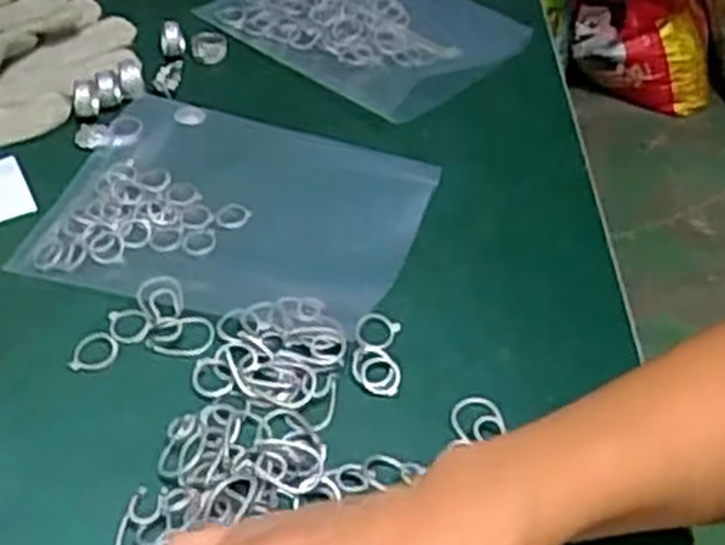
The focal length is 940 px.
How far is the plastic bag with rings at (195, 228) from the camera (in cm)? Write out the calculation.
Endpoints: (68, 184), (408, 256)
Actual size: about 19.4 cm
Apparent size = sqrt((408 - 68)^2 + (256 - 184)^2) = 348 px
Depth = focal length * actual size / apparent size = 940 * 19.4 / 348 = 52.4 cm
